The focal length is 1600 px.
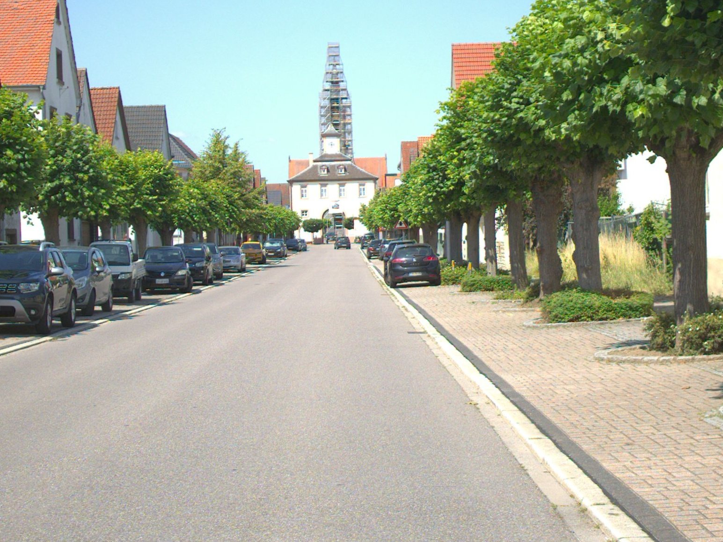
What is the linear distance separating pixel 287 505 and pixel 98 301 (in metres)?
27.7

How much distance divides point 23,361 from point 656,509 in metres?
14.1

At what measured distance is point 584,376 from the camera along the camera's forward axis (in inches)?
669

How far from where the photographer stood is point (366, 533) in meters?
8.28

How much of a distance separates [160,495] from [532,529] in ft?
7.64

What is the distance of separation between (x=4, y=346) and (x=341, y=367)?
7822 mm

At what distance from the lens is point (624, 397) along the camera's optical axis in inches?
574

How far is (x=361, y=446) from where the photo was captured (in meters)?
11.9

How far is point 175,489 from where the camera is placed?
9572 mm

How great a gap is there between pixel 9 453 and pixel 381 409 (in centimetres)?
408

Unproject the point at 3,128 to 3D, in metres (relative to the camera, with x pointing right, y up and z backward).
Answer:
(-7.34, 2.90, -32.75)

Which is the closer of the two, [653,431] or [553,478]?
[553,478]

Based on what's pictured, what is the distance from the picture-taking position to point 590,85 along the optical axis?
709 inches

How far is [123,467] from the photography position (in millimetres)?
10527

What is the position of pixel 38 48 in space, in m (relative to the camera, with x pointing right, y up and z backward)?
(-11.90, 8.15, -58.85)

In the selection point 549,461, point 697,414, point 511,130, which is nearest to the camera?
point 549,461

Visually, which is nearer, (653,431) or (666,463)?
(666,463)

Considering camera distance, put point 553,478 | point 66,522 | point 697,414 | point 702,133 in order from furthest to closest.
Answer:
point 702,133, point 697,414, point 553,478, point 66,522

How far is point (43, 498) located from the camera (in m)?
9.28

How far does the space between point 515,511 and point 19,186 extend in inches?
997

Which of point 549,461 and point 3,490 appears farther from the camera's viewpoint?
point 549,461

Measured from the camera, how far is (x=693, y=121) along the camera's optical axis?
17.1 m

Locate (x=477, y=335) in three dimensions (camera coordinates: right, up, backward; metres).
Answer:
(1.79, -0.99, -24.85)
